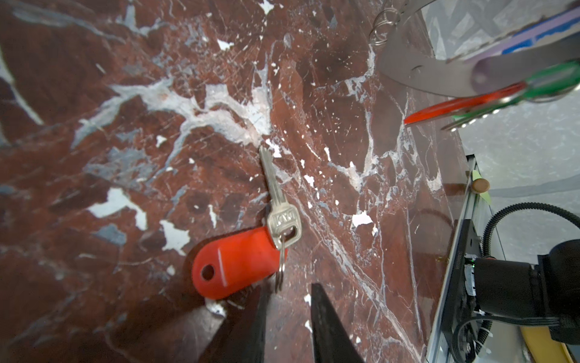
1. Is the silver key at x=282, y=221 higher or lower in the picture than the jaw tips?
Higher
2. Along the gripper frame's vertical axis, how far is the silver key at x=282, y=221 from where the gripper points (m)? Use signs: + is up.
0.021
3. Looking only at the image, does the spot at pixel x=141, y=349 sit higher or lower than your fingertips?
Lower
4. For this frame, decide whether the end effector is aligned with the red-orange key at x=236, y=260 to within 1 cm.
Nope
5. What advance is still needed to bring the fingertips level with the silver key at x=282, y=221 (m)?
0.027
